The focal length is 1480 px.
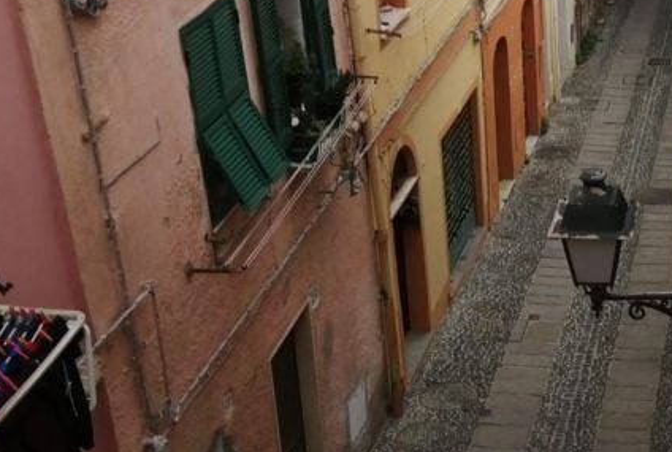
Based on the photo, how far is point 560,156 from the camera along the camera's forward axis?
21829mm

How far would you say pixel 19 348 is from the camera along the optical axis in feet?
23.3

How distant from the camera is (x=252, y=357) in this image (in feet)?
38.3

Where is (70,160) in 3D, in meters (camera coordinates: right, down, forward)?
(-1.57, -0.38, 8.74)

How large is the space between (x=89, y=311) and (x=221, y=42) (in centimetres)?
271

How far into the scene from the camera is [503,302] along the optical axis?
17463 mm

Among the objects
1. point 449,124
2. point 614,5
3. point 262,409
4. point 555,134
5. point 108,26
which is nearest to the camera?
point 108,26

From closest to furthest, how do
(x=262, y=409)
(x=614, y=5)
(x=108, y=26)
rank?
(x=108, y=26) < (x=262, y=409) < (x=614, y=5)

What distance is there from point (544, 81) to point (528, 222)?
13.7 ft

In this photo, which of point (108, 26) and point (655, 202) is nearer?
point (108, 26)

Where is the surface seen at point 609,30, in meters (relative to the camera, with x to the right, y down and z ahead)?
(5.21, -3.71, 28.33)

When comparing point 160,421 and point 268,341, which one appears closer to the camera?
point 160,421

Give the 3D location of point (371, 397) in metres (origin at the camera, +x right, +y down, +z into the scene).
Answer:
(0.35, 1.70, 14.68)

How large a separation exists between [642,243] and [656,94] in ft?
20.2

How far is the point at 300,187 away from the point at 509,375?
4.93 m

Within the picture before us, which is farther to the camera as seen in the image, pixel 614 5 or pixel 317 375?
pixel 614 5

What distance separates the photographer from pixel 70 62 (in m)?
8.72

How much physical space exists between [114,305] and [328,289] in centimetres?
422

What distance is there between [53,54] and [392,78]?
6.61 m

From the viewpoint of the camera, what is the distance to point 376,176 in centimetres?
1428

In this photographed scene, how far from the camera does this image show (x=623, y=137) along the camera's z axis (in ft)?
73.6

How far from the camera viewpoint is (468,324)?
17065 mm

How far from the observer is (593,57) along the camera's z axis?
26.7 m
